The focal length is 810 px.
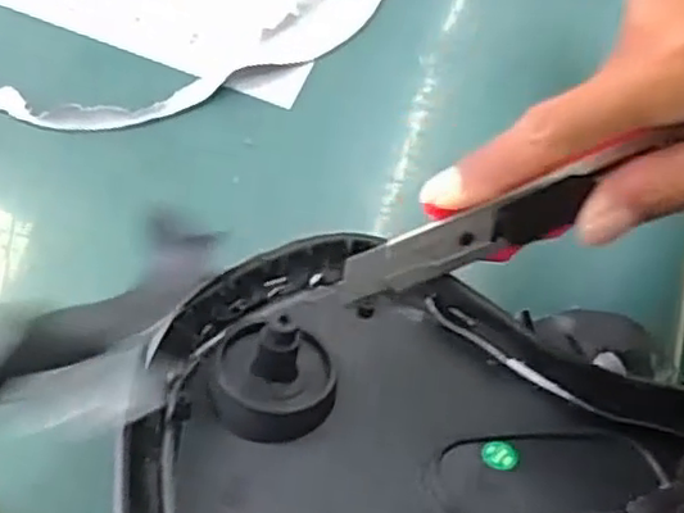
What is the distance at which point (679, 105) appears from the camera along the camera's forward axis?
0.797 ft

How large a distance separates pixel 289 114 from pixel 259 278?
0.13 m

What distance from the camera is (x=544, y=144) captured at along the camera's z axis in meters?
0.25

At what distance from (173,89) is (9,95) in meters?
0.08

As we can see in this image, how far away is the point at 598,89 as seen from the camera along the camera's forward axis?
0.25 meters

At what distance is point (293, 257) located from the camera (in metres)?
0.29

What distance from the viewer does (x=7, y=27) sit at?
38.3cm

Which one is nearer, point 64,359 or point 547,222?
point 64,359

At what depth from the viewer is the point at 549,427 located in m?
0.28

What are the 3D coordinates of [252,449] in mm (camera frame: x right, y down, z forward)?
(-29, 61, 255)

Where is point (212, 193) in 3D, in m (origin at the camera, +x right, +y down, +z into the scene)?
(-0.059, -0.028, 0.359)

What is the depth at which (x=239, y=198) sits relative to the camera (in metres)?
0.36

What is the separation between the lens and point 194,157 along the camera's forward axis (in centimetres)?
36.3

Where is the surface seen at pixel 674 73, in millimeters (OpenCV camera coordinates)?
(89, -50, 239)

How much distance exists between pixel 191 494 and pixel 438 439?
7.9cm

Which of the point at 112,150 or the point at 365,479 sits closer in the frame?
the point at 365,479

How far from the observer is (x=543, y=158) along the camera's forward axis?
0.25 meters

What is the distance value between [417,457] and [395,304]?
60 mm

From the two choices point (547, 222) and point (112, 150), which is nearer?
point (547, 222)

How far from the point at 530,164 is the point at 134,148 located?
0.19m

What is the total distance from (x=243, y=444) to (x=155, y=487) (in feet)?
0.10

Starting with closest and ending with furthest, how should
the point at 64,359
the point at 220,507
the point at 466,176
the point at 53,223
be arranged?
the point at 64,359 → the point at 220,507 → the point at 466,176 → the point at 53,223

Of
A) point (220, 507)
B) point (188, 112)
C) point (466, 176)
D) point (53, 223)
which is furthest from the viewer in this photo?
point (188, 112)
